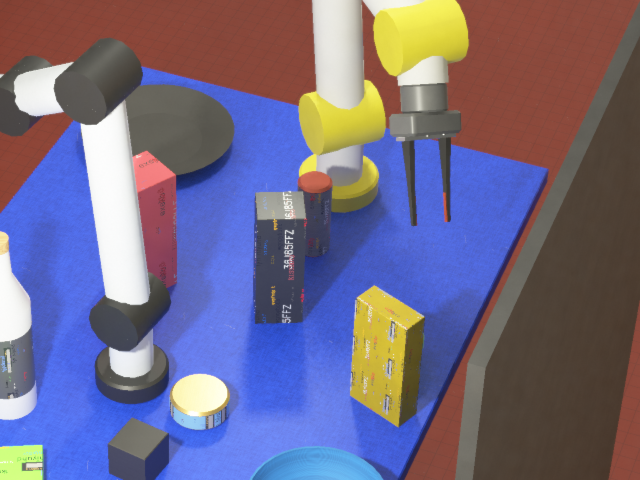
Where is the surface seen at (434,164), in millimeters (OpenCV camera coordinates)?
(187, -123, 3504)

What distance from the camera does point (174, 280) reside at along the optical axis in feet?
10.66

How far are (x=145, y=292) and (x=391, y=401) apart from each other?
378 millimetres

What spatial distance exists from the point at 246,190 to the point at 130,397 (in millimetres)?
520

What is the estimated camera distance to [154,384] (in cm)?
304.2

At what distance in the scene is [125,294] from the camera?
9.674 feet

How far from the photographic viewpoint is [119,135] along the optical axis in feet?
9.18

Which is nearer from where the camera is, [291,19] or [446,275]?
[446,275]

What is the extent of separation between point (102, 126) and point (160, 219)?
393mm

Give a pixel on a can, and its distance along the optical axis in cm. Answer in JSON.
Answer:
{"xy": [199, 402], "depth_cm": 301.2}

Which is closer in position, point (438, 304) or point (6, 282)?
point (6, 282)

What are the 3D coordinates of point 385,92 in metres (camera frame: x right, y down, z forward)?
(0.160, -0.361, 5.260)

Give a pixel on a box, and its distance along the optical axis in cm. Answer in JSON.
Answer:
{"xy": [386, 355], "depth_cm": 297.5}

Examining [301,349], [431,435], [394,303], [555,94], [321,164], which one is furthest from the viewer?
[555,94]

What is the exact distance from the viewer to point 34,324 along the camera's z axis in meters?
3.17

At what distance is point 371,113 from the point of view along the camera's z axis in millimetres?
3320

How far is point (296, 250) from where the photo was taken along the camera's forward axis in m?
3.11

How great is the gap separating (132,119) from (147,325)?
67.1cm

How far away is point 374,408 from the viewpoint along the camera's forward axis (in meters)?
3.05
